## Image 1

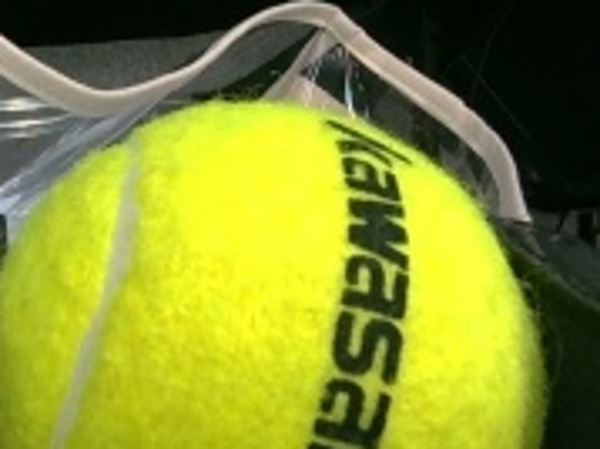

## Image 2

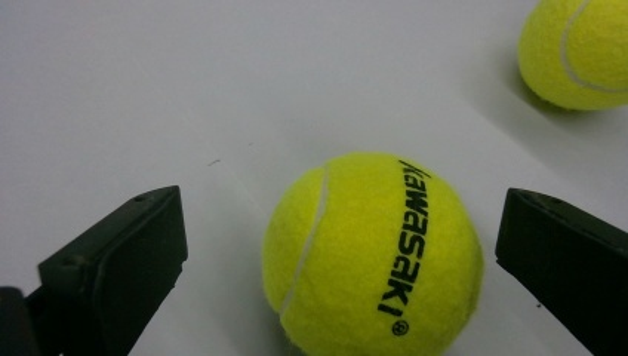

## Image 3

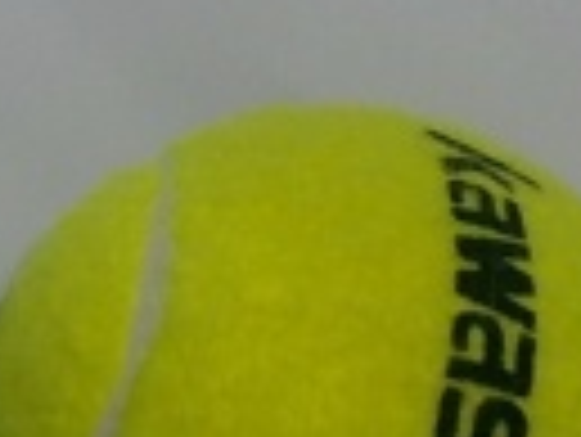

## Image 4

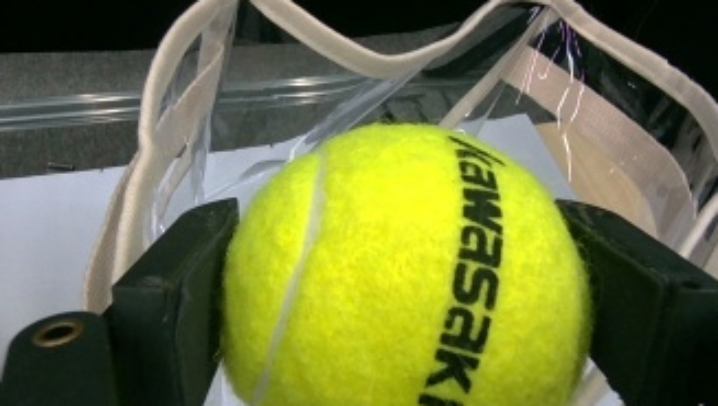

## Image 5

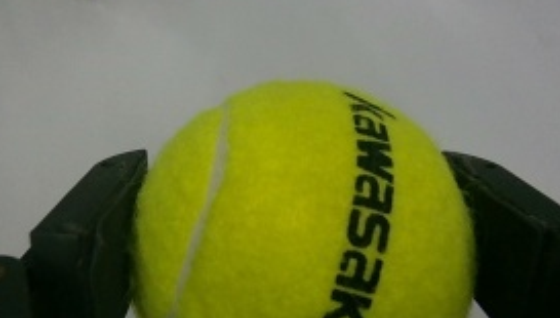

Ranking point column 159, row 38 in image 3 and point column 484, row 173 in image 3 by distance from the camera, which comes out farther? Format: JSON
{"estimate": "point column 159, row 38 in image 3"}
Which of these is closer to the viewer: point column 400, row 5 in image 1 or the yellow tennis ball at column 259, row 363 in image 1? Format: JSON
{"estimate": "yellow tennis ball at column 259, row 363 in image 1"}
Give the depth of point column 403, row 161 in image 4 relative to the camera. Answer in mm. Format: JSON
{"estimate_mm": 77}
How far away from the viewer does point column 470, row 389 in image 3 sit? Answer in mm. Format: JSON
{"estimate_mm": 67}
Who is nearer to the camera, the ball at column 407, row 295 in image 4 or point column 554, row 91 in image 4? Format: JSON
{"estimate": "ball at column 407, row 295 in image 4"}
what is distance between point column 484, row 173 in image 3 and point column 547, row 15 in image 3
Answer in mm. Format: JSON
{"estimate_mm": 116}
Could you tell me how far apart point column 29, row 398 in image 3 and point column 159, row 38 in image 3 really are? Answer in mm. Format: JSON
{"estimate_mm": 109}
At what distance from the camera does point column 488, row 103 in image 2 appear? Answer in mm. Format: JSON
{"estimate_mm": 176}
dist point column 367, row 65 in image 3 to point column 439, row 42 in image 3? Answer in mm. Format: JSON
{"estimate_mm": 15}
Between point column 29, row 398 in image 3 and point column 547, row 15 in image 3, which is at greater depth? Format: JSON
{"estimate": "point column 547, row 15 in image 3"}
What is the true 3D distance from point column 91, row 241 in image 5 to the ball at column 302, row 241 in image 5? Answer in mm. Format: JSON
{"estimate_mm": 32}
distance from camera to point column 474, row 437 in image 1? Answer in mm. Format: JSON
{"estimate_mm": 72}
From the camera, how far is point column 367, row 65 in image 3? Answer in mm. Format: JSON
{"estimate_mm": 176}
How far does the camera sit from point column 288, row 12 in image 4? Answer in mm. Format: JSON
{"estimate_mm": 180}
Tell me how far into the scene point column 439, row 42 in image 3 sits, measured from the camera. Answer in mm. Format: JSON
{"estimate_mm": 180}
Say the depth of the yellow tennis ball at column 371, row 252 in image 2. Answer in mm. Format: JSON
{"estimate_mm": 81}
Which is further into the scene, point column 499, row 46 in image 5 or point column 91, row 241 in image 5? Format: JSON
{"estimate": "point column 499, row 46 in image 5"}
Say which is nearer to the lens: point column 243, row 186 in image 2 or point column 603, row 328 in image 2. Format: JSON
{"estimate": "point column 603, row 328 in image 2"}
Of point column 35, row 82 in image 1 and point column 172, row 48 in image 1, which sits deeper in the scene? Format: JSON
{"estimate": "point column 172, row 48 in image 1"}
